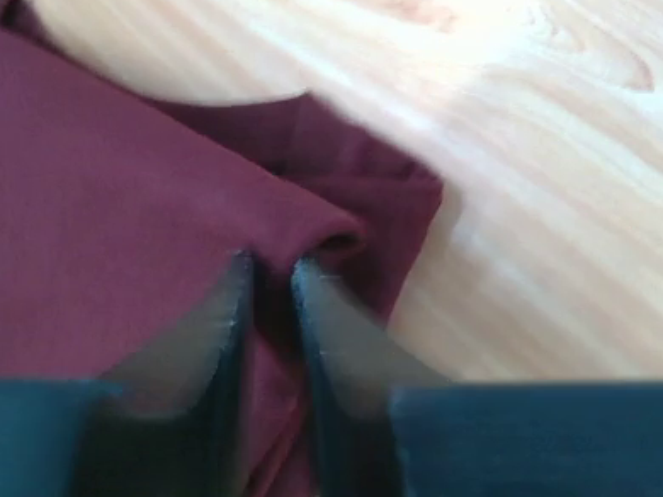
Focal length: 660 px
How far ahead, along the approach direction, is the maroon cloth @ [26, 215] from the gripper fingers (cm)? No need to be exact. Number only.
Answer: 7
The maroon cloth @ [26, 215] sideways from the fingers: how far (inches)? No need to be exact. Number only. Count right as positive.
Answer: -4
